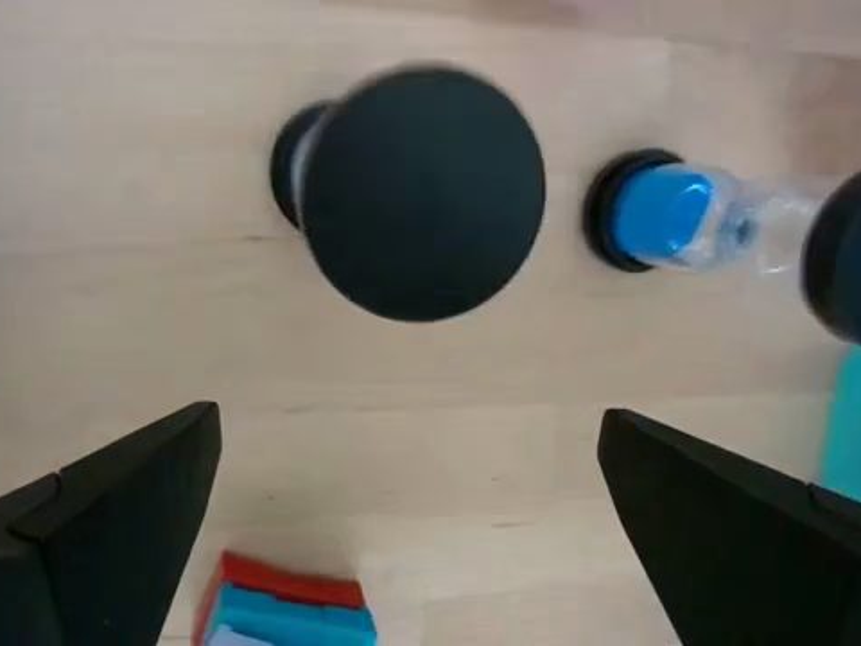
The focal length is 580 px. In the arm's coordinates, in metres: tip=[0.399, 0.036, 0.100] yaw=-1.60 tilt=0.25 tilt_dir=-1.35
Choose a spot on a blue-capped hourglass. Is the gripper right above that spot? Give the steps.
Blue-capped hourglass: pixel (664, 212)
Where the gripper would land: (310, 300)
Gap right in the picture ≈ 0.117 m
Gap up in the picture ≈ 0.031 m
Picture right, in the arm's axes = (cos(yaw), sin(yaw)) = (cos(-1.60), sin(-1.60)) = (-0.029, -1.000)
Picture up, in the arm's axes = (-sin(yaw), cos(yaw)) = (1.000, -0.029)
Move = gap right × picture right + gap up × picture up = 0.117 × (-0.029, -1.000) + 0.031 × (1.000, -0.029) = (0.028, -0.118) m
Target = tip + move = (0.399, 0.036) + (0.028, -0.118) = (0.427, -0.082) m
Length of the move = √(0.028² + (-0.118)²) = 0.121 m
Lined up (within 0.02 m)? 0.121 ≥ 0.02, so no
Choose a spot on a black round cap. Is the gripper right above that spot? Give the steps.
Black round cap: pixel (429, 189)
Where the gripper would land: (310, 300)
Gap right in the picture ≈ 0.004 m
Gap up in the picture ≈ 0.044 m
Picture right, in the arm's axes = (cos(yaw), sin(yaw)) = (cos(-1.60), sin(-1.60)) = (-0.029, -1.000)
Picture up, in the arm's axes = (-sin(yaw), cos(yaw)) = (1.000, -0.029)
Move = gap right × picture right + gap up × picture up = 0.004 × (-0.029, -1.000) + 0.044 × (1.000, -0.029) = (0.044, -0.005) m
Target = tip + move = (0.399, 0.036) + (0.044, -0.005) = (0.443, 0.031) m
Length of the move = √(0.044² + (-0.005)²) = 0.044 m
Lined up (within 0.02 m)? 0.044 ≥ 0.02, so no
